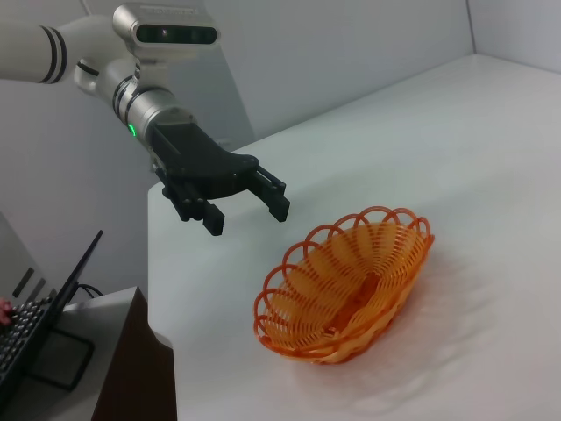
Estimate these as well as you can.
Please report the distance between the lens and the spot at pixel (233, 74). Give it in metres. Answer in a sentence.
Along the camera's viewing axis, the spot at pixel (233, 74) is 0.857 metres out.

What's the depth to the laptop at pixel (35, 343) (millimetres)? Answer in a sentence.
The depth of the laptop at pixel (35, 343) is 924 millimetres.

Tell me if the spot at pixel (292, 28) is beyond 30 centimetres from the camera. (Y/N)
Y.

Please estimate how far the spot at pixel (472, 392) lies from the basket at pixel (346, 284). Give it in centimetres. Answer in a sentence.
The segment joining the spot at pixel (472, 392) and the basket at pixel (346, 284) has a length of 16.2 centimetres.

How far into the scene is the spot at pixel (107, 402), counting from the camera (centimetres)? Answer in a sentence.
The spot at pixel (107, 402) lies at roughly 86.9 centimetres from the camera.

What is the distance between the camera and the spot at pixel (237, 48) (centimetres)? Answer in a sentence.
The spot at pixel (237, 48) has a depth from the camera of 83.8 centimetres.

